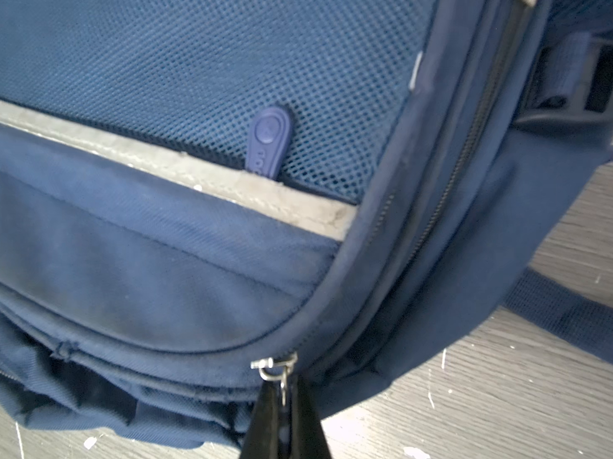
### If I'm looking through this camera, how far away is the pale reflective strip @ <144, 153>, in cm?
Roughly 8.7 cm from the viewpoint.

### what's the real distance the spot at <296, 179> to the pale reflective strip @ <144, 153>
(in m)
Around 0.052 m.

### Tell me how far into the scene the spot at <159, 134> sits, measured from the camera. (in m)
0.087 m or so.

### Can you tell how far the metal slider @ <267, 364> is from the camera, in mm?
I'd say 82 mm.

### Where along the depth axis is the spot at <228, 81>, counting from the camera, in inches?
I'd say 3.2 in.

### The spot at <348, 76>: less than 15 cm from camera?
Yep.

